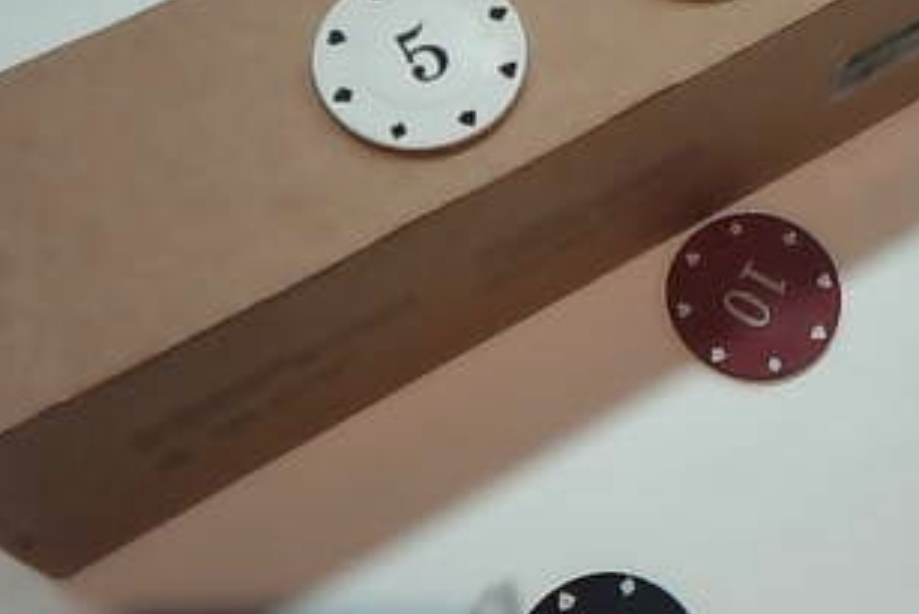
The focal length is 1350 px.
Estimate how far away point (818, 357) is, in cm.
29.3
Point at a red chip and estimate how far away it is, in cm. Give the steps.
Position in the image: (749, 283)
Opposite edges: (675, 257), (830, 335)
Size in the image = √((830 − 675)² + (335 − 257)²) = 174 px
Physical size ≈ 3.8 cm
Distance from the camera = focal length × physical size / size in the image = 1350 × 3.8 / 174 = 29.5 cm
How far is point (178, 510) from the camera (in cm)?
27.1
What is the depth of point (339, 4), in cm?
24.8
